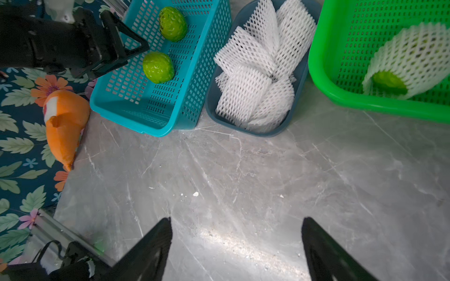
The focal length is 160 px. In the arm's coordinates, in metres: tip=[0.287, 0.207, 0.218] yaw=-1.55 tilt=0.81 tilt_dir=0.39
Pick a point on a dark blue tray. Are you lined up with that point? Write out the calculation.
Dark blue tray: at (249, 10)
Going straight down, the gripper lands at: (275, 199)
Error right in the image ≈ -0.019 m
Error up in the image ≈ 0.333 m
Image right, in the arm's axes = (cos(yaw), sin(yaw)) = (cos(-1.55), sin(-1.55)) = (0.021, -1.000)
Image up, in the arm's axes = (-sin(yaw), cos(yaw)) = (1.000, 0.021)
Move = error right × image right + error up × image up = -0.019 × (0.021, -1.000) + 0.333 × (1.000, 0.021) = (0.333, 0.026) m
New position = tip + move = (0.287, 0.207) + (0.333, 0.026) = (0.620, 0.233) m
Length of the move = √(0.333² + 0.026²) = 0.334 m
Lined up (within 0.02 m)? 0.334 ≥ 0.02, so no
